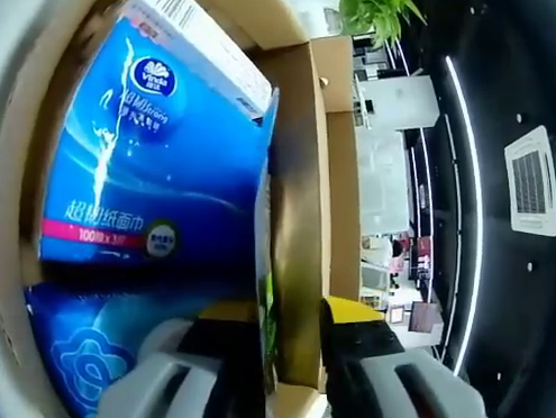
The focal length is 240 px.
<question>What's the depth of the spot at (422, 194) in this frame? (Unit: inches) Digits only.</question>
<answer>175.4</answer>
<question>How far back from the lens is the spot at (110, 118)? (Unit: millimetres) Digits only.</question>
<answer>60</answer>
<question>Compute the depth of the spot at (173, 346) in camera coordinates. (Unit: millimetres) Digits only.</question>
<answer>68</answer>
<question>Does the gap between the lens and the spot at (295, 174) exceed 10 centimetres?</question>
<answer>Yes</answer>
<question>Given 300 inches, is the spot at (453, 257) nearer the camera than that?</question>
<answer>Yes</answer>
